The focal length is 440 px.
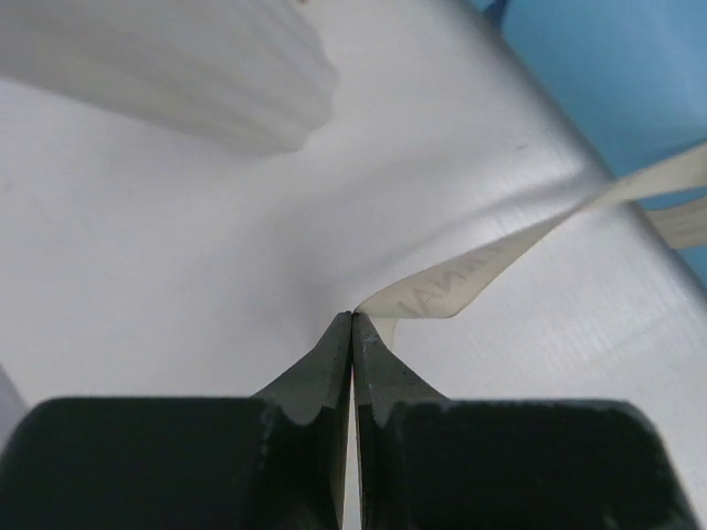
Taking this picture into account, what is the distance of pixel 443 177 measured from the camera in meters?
0.26

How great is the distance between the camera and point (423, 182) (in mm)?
260

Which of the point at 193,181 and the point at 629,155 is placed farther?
the point at 193,181

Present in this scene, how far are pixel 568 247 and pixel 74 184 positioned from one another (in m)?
0.34

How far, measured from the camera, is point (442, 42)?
246mm

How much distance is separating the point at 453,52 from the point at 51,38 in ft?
0.68

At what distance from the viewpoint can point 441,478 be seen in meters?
0.03

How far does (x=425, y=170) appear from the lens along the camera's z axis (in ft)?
0.85

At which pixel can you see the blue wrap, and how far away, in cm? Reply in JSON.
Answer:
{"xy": [597, 66], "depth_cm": 19.1}

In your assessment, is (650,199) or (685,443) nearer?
(650,199)

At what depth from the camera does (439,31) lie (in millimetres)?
246

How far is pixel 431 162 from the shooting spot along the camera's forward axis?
0.26 meters

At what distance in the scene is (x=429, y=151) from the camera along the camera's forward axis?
25.7 centimetres

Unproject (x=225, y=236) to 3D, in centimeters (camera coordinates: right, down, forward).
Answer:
(-8.9, -2.4, 29.5)

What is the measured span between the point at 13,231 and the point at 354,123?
0.28 metres

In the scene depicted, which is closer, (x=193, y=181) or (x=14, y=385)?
(x=193, y=181)

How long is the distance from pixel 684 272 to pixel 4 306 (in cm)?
48.1

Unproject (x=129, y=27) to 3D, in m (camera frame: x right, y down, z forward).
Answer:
(-0.055, -0.059, 0.103)

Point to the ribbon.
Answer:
(475, 277)
